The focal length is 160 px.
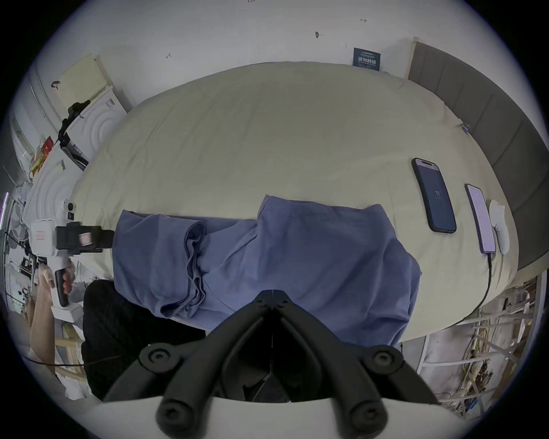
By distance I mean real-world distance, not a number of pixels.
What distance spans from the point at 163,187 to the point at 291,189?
25.3 centimetres

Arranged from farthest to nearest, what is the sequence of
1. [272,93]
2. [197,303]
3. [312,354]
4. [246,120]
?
1. [272,93]
2. [246,120]
3. [197,303]
4. [312,354]

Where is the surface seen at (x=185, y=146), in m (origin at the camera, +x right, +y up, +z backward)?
(-0.207, 0.170, -0.317)

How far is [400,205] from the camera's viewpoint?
0.200 metres

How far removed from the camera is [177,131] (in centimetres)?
35.6

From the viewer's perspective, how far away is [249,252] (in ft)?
0.621

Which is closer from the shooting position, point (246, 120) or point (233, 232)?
point (233, 232)

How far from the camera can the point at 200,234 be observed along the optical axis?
0.706 ft

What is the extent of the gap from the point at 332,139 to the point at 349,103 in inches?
7.00

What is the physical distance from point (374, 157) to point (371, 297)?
228mm

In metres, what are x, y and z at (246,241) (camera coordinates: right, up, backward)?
(-0.035, -0.026, -0.199)

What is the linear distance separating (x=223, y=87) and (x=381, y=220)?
0.674m

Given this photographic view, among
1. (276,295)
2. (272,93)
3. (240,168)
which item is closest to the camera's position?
(276,295)

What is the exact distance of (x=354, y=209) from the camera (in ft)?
0.679

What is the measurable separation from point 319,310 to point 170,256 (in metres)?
0.209

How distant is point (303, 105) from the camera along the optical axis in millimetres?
327

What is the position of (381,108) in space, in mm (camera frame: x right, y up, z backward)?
(282, 296, -302)

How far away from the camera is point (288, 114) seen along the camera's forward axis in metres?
0.315

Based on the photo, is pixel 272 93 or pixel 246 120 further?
pixel 272 93

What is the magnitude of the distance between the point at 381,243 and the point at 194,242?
246 millimetres

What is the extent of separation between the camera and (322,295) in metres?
0.164

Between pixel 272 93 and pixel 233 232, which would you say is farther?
pixel 272 93

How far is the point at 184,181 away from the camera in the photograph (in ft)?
0.895
